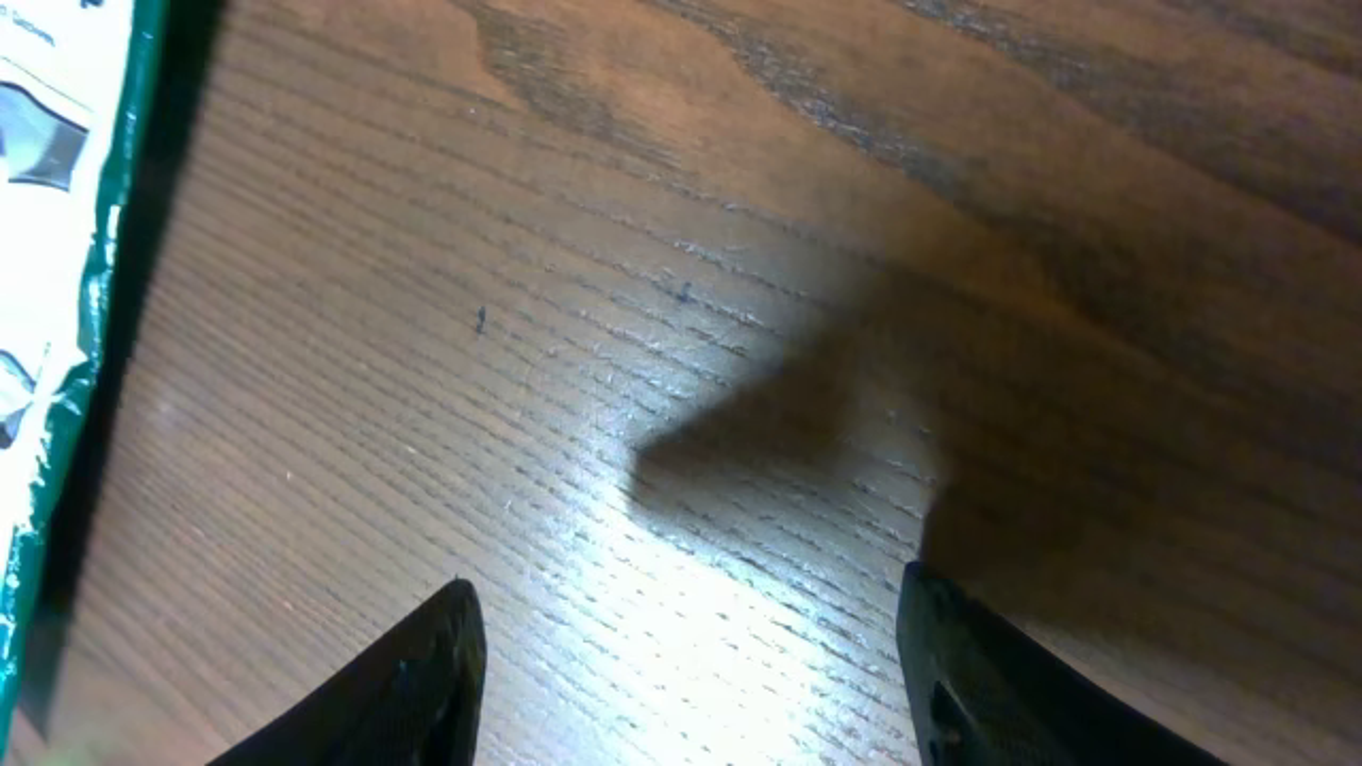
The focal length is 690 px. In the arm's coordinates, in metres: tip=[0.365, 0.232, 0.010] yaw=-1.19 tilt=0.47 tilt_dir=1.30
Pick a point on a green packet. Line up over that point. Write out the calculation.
Green packet: pixel (77, 43)
Going straight down, the gripper lands at: (720, 574)
Error right in the image ≈ -0.112 m
Error up in the image ≈ 0.089 m
Image right, in the arm's axes = (cos(yaw), sin(yaw)) = (cos(-1.19), sin(-1.19)) = (0.372, -0.928)
Image up, in the arm's axes = (-sin(yaw), cos(yaw)) = (0.928, 0.372)
Move = error right × image right + error up × image up = -0.112 × (0.372, -0.928) + 0.089 × (0.928, 0.372) = (0.041, 0.137) m
New position = tip + move = (0.365, 0.232) + (0.041, 0.137) = (0.406, 0.369) m
Length of the move = √(0.041² + 0.137²) = 0.143 m
Already lined up (within 0.02 m)? 0.143 ≥ 0.02, so no
